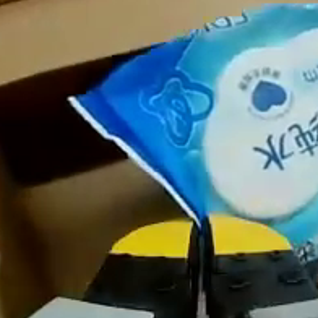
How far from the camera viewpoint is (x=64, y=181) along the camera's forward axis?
234 mm

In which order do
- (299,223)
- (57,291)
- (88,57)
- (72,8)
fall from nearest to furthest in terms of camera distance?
(299,223) < (88,57) < (57,291) < (72,8)

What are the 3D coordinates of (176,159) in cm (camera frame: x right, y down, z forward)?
(0.6, 0.0, 13.3)

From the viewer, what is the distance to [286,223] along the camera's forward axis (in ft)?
0.419

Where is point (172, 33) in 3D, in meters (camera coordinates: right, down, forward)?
(0.007, -0.068, 0.177)

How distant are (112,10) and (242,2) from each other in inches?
3.48

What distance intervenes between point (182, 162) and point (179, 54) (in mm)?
47

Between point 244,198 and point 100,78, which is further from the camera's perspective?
point 100,78

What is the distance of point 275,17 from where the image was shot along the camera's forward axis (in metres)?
0.146

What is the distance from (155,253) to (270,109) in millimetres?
81

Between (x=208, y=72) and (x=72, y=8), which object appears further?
(x=72, y=8)

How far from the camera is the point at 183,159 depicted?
133 mm

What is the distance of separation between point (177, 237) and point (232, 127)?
2.25 inches

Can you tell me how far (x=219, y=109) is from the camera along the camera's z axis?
14.0 cm

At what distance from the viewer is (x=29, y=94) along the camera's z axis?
0.568ft

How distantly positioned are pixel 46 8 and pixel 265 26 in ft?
0.573

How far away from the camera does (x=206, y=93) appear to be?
141mm

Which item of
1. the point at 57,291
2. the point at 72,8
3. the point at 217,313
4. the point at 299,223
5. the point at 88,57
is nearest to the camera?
the point at 217,313

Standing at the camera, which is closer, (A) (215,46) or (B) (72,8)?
(A) (215,46)

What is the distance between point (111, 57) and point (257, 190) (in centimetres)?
9.7

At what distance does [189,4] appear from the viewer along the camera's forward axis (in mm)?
210

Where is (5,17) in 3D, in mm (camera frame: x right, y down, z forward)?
(-124, -102, 233)

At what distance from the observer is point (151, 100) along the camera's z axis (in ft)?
0.456
